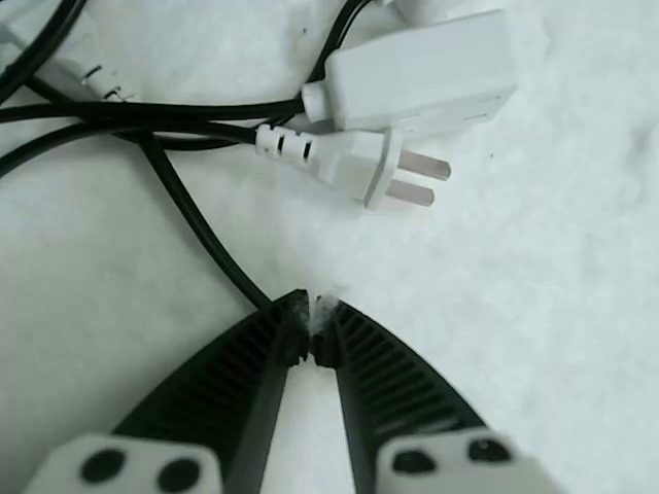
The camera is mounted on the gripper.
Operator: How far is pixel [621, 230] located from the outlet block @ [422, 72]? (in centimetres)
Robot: 8.2 cm.
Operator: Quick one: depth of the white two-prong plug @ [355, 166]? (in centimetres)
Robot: 12.9 cm.
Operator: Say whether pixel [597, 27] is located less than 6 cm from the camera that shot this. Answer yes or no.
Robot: No.
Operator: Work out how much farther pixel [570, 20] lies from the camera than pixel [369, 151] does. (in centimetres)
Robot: 2.8 cm.
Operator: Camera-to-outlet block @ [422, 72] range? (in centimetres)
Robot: 12.7 cm.
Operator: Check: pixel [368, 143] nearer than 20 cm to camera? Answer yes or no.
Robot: Yes.
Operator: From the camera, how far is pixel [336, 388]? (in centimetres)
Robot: 13.6 cm.
